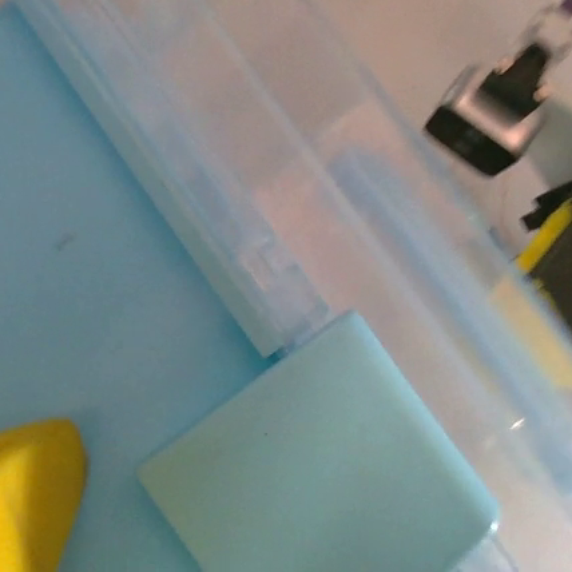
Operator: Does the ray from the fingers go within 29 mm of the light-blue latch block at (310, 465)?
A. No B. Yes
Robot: B
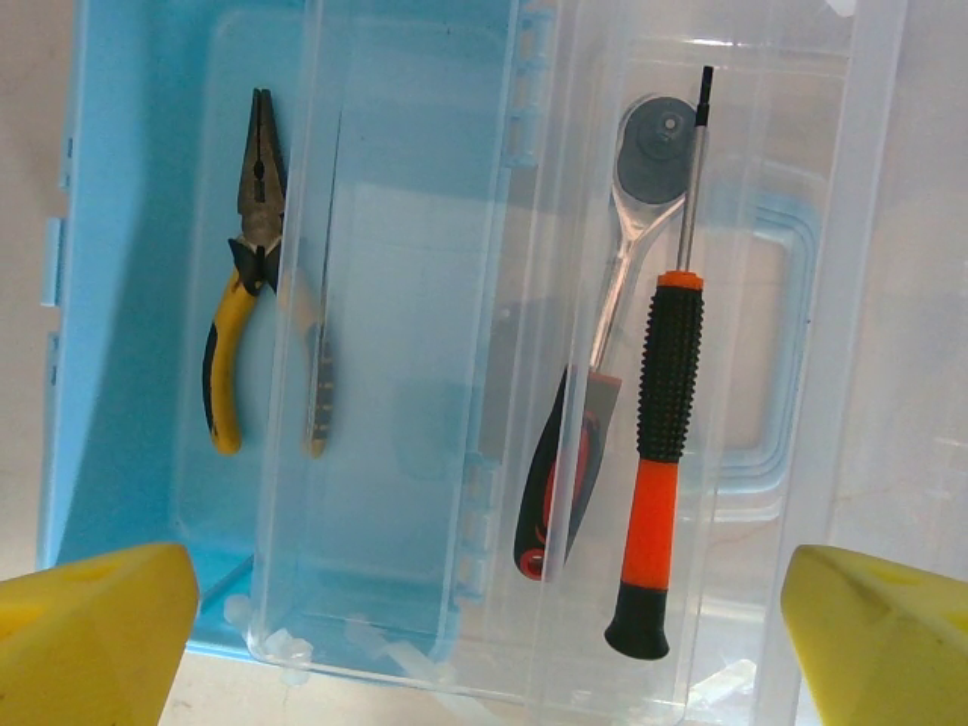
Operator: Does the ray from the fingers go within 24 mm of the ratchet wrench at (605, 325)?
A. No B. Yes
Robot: A
